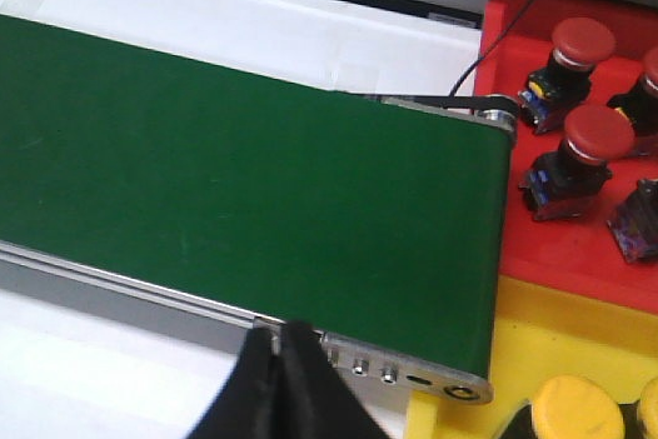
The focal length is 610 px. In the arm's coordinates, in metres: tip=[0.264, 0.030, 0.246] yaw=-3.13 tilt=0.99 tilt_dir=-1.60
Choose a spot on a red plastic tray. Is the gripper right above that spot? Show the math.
Red plastic tray: pixel (571, 257)
Going straight down, the gripper lands: below the image
Error right in the image ≈ 0.192 m
Error up in the image ≈ 0.158 m
Image right, in the arm's axes = (cos(yaw), sin(yaw)) = (cos(-3.13), sin(-3.13)) = (-1.000, -0.012)
Image up, in the arm's axes = (-sin(yaw), cos(yaw)) = (0.012, -1.000)
Move = error right · image right + error up · image up = 0.192 · (-1.000, -0.012) + 0.158 · (0.012, -1.000) = (-0.190, -0.160) m
New position = tip + move = (0.264, 0.030) + (-0.190, -0.160) = (0.074, -0.130) m
Length of the move = √((-0.190)² + (-0.160)²) = 0.248 m
Lined up (within 0.02 m)? 0.248 ≥ 0.02, so no
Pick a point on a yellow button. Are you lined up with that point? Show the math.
Yellow button: pixel (579, 427)
Going straight down, the gripper lands: below the image
Error right in the image ≈ 0.129 m
Error up in the image ≈ 0.034 m
Image right, in the arm's axes = (cos(yaw), sin(yaw)) = (cos(-3.13), sin(-3.13)) = (-1.000, -0.012)
Image up, in the arm's axes = (-sin(yaw), cos(yaw)) = (0.012, -1.000)
Move = error right · image right + error up · image up = 0.129 · (-1.000, -0.012) + 0.034 · (0.012, -1.000) = (-0.129, -0.036) m
New position = tip + move = (0.264, 0.030) + (-0.129, -0.036) = (0.135, -0.006) m
Length of the move = √((-0.129)² + (-0.036)²) = 0.134 m
Lined up (within 0.02 m)? 0.134 ≥ 0.02, so no
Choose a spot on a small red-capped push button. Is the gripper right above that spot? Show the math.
Small red-capped push button: pixel (584, 41)
Going straight down, the gripper lands: below the image
Error right in the image ≈ 0.198 m
Error up in the image ≈ 0.265 m
Image right, in the arm's axes = (cos(yaw), sin(yaw)) = (cos(-3.13), sin(-3.13)) = (-1.000, -0.012)
Image up, in the arm's axes = (-sin(yaw), cos(yaw)) = (0.012, -1.000)
Move = error right · image right + error up · image up = 0.198 · (-1.000, -0.012) + 0.265 · (0.012, -1.000) = (-0.195, -0.267) m
New position = tip + move = (0.264, 0.030) + (-0.195, -0.267) = (0.069, -0.237) m
Length of the move = √((-0.195)² + (-0.267)²) = 0.331 m
Lined up (within 0.02 m)? 0.331 ≥ 0.02, so no
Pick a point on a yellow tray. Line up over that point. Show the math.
Yellow tray: pixel (551, 333)
Going straight down, the gripper lands: below the image
Error right in the image ≈ 0.166 m
Error up in the image ≈ 0.108 m
Image right, in the arm's axes = (cos(yaw), sin(yaw)) = (cos(-3.13), sin(-3.13)) = (-1.000, -0.012)
Image up, in the arm's axes = (-sin(yaw), cos(yaw)) = (0.012, -1.000)
Move = error right · image right + error up · image up = 0.166 · (-1.000, -0.012) + 0.108 · (0.012, -1.000) = (-0.165, -0.110) m
New position = tip + move = (0.264, 0.030) + (-0.165, -0.110) = (0.099, -0.080) m
Length of the move = √((-0.165)² + (-0.110)²) = 0.198 m
Already lined up (within 0.02 m)? 0.198 ≥ 0.02, so no
